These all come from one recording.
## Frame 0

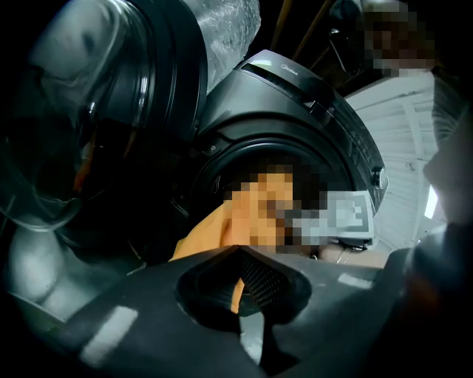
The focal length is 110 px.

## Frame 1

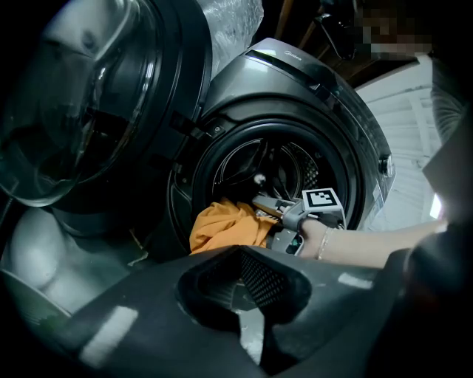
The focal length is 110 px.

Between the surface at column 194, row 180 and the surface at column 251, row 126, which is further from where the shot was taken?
The surface at column 194, row 180
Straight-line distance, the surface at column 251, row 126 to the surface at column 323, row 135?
0.152 m
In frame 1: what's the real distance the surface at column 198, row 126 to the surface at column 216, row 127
0.039 m
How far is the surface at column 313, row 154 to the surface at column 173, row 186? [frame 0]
0.305 m
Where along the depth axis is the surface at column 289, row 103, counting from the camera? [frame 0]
0.179 m
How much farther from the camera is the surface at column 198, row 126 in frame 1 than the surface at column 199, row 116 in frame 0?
0.027 m
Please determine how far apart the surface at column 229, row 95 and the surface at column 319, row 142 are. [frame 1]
0.204 m
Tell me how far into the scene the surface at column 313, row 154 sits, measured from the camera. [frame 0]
0.203 m
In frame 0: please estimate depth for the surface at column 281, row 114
0.184 m
